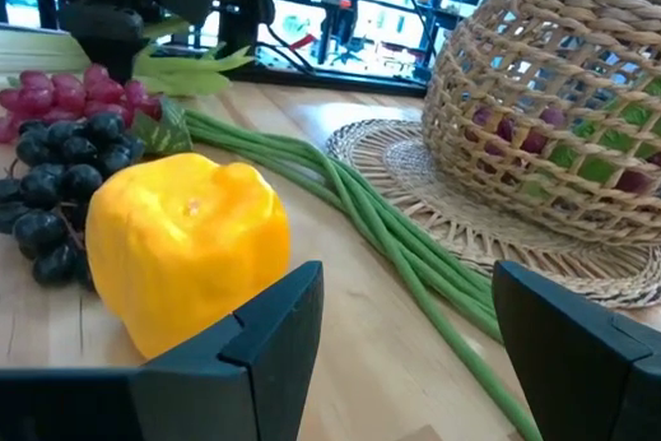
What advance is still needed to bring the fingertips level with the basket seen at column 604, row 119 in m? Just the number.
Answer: 0.183
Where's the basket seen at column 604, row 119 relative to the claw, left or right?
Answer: right
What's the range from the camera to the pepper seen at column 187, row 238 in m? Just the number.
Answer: 0.150
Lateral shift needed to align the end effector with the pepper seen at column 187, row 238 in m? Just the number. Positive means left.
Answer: 0.081
